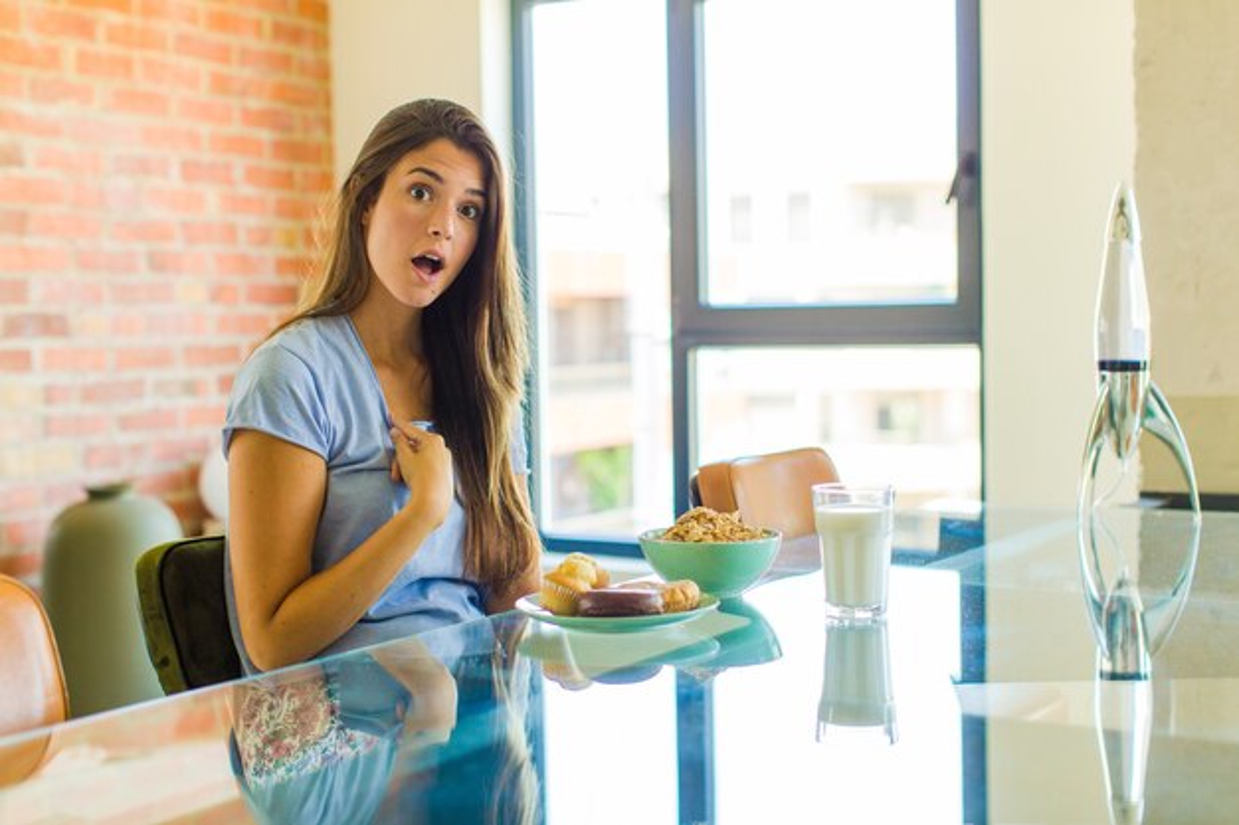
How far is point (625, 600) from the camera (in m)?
1.417
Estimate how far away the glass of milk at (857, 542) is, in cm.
148.1
